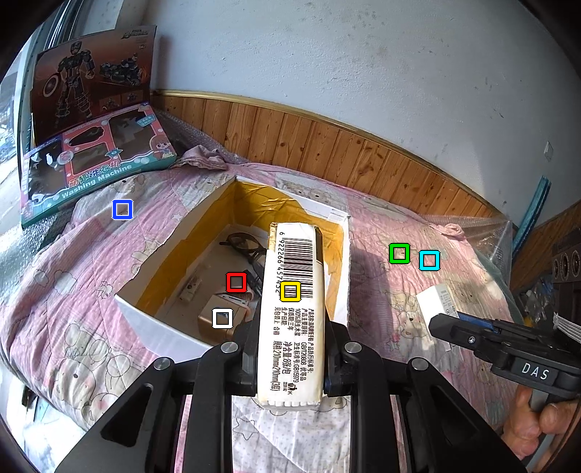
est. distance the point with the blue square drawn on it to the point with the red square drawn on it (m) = 0.324
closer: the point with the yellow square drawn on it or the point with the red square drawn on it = point with the yellow square drawn on it
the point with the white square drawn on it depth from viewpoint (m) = 0.260
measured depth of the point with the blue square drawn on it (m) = 0.393
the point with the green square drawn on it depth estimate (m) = 0.574
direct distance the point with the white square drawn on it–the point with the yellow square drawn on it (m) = 0.210
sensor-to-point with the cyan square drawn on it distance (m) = 0.600
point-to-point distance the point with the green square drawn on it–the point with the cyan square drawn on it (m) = 0.133
